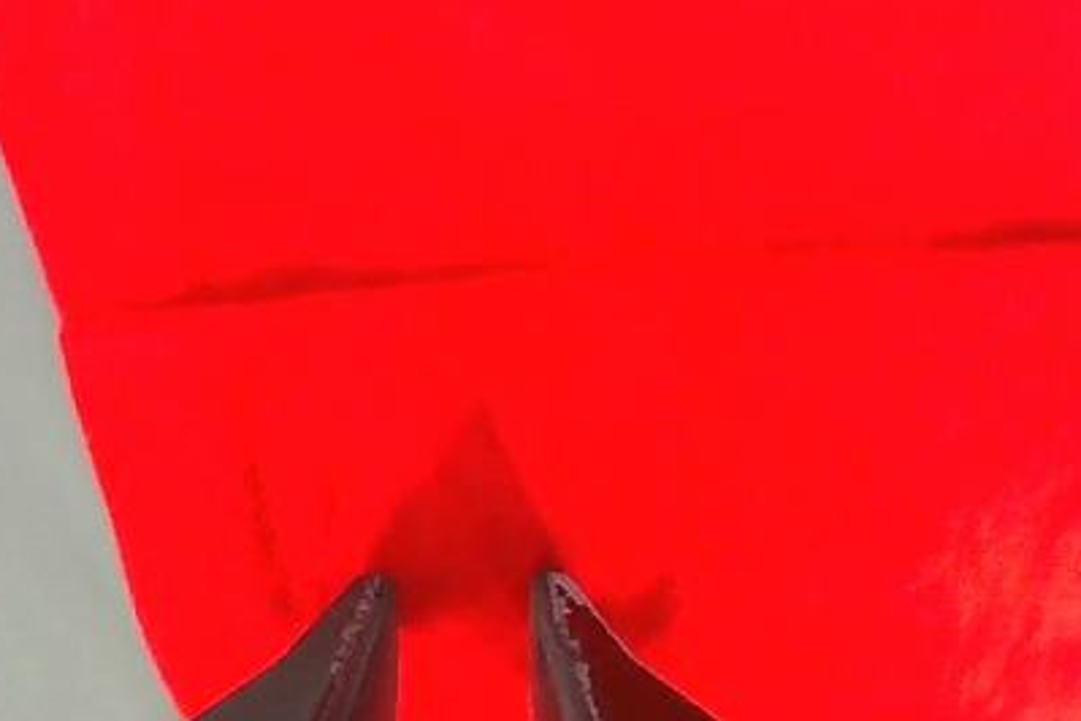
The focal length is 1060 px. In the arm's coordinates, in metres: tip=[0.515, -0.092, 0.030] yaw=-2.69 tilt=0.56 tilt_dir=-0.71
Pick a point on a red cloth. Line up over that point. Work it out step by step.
Red cloth: pixel (768, 220)
Going straight down, the gripper lands at: (459, 601)
Gap right in the image ≈ 0.037 m
Gap up in the image ≈ 0.053 m
Image right, in the arm's axes = (cos(yaw), sin(yaw)) = (cos(-2.69), sin(-2.69)) = (-0.900, -0.436)
Image up, in the arm's axes = (-sin(yaw), cos(yaw)) = (0.436, -0.900)
Move = gap right × image right + gap up × image up = 0.037 × (-0.900, -0.436) + 0.053 × (0.436, -0.900) = (-0.010, -0.064) m
Goal = tip + move = (0.515, -0.092) + (-0.010, -0.064) = (0.505, -0.156) m
Distance to move = √((-0.010)² + (-0.064)²) = 0.065 m
Lined up to begin with (within 0.02 m)? 0.065 ≥ 0.02, so no
